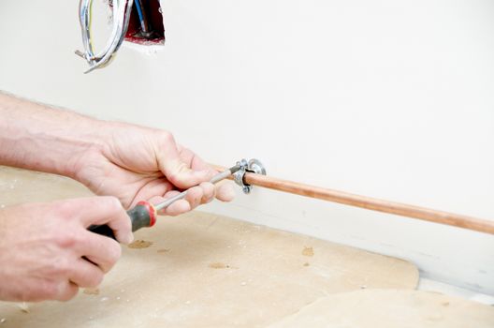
What's the straight distance from the screwdriver shaft at pixel (184, 192) over to the metal bracket in wall at pixel (248, 169)?
(a) 0.077m (b) 0.036m (c) 0.163m
c
Measure how far pixel (336, 39) and the screwdriver at pixel (150, 210) are from each other.
(a) 0.571m (b) 0.309m
b
Need depth of the screwdriver shaft at pixel (184, 192) from the camera.
(a) 4.105m (b) 2.101m (c) 1.075m
c
What's the distance to the screwdriver at pixel (150, 210) from the camera position?
(a) 1.453m (b) 0.984m
b
